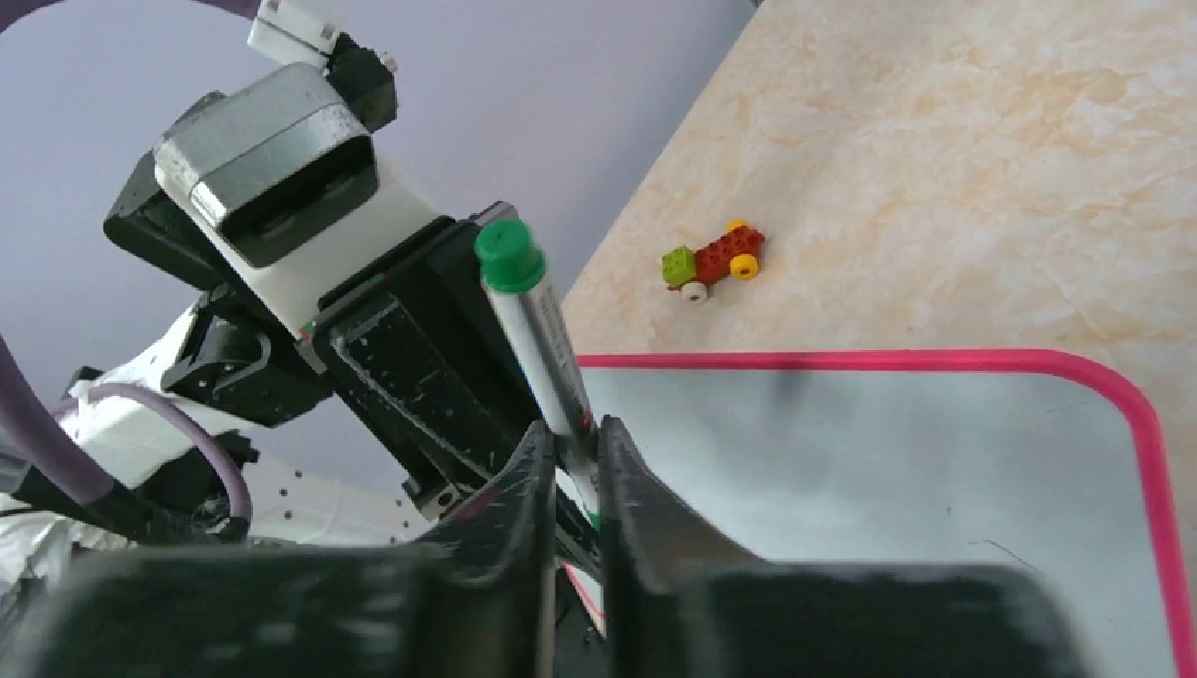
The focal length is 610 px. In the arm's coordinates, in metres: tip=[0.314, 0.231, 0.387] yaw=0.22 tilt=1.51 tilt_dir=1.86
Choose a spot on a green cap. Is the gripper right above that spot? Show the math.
Green cap: at (508, 253)
Going straight down, the gripper lands at: (1008, 629)
Error right in the image ≈ 0.034 m, after correcting for the viewing angle (in raw pixels, the point is left of the landing spot)
Error up in the image ≈ -0.002 m
Image right, in the arm's axes = (cos(yaw), sin(yaw)) = (cos(0.22), sin(0.22)) = (0.976, 0.218)
Image up, in the arm's axes = (-sin(yaw), cos(yaw)) = (-0.218, 0.976)
Move = error right × image right + error up × image up = 0.034 × (0.976, 0.218) + (-0.002) × (-0.218, 0.976) = (0.034, 0.005) m
Target = tip + move = (0.314, 0.231) + (0.034, 0.005) = (0.348, 0.236) m
Length of the move = √(0.034² + 0.005²) = 0.034 m
Lined up (within 0.02 m)? 0.034 ≥ 0.02, so no
